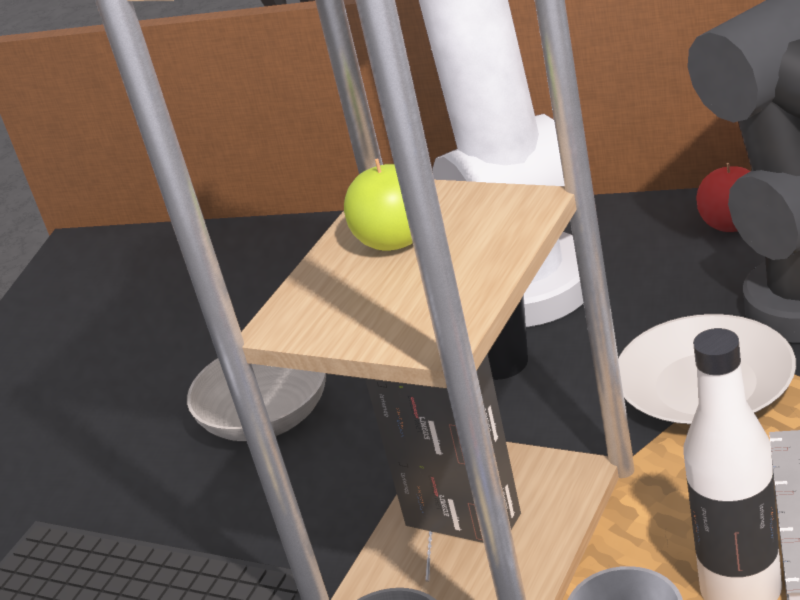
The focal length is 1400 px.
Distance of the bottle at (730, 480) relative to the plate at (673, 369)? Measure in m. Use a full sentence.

The estimated distance from the bottle at (730, 480) to the plate at (673, 369) is 0.33 meters.

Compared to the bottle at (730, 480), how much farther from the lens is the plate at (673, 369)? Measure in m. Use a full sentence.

The plate at (673, 369) sits deeper in the scene than the bottle at (730, 480), by 0.32 meters.

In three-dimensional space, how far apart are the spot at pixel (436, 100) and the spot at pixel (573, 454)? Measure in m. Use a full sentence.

The distance separating the spot at pixel (436, 100) and the spot at pixel (573, 454) is roughly 0.51 meters.

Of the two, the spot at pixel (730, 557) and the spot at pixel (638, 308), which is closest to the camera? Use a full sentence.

Weighing the spot at pixel (730, 557) against the spot at pixel (638, 308) for camera distance, the nearer is the spot at pixel (730, 557).

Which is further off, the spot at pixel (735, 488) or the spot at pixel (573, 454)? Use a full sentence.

Seen from the camera, of the spot at pixel (735, 488) and the spot at pixel (573, 454) the further one is the spot at pixel (573, 454).

